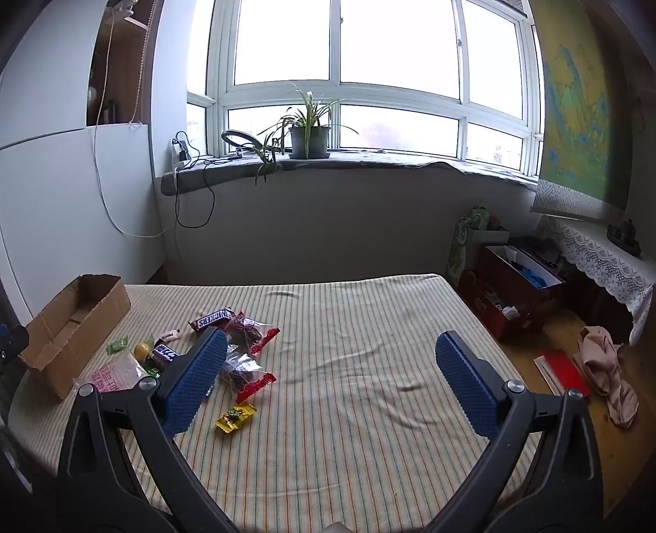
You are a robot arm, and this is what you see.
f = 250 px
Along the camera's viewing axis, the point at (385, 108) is 134.1 centimetres out.
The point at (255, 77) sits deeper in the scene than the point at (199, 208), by 42.6 centimetres.
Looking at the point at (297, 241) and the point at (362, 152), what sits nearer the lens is the point at (297, 241).
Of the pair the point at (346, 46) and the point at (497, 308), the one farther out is the point at (346, 46).
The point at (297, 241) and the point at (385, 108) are 110.6 centimetres apart.
